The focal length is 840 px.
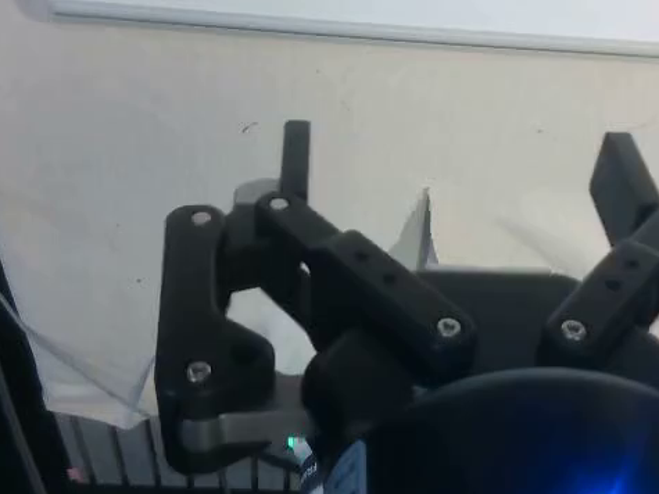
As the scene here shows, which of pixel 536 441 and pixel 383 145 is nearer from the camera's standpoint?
pixel 536 441

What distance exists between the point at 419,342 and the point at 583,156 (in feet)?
1.900

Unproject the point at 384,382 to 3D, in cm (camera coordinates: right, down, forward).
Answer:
(0.9, 2.2, 13.4)

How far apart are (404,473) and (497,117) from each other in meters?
0.568

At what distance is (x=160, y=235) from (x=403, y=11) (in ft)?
0.986

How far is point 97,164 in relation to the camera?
695 mm

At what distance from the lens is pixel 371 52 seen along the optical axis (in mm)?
611

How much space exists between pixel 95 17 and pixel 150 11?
39 millimetres

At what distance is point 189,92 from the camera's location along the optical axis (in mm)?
641

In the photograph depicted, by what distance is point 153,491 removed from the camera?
1.102 meters

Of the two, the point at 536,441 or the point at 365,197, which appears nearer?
the point at 536,441

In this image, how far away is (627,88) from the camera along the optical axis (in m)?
0.628

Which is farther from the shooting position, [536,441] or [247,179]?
[247,179]

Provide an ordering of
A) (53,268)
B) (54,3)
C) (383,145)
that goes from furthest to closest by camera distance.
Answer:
(53,268) > (383,145) > (54,3)

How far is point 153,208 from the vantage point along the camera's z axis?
729 mm

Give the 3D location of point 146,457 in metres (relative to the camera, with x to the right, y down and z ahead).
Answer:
(-0.221, 0.254, 1.027)

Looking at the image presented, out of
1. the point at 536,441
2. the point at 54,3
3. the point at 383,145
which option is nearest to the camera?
the point at 536,441

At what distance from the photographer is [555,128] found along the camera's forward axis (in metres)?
0.656

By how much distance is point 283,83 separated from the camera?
2.077 feet

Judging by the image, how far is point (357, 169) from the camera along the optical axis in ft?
2.270

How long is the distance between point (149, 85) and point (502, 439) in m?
0.571

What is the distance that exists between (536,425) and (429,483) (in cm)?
1.6

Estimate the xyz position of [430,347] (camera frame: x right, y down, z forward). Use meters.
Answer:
(0.016, 0.016, 0.132)
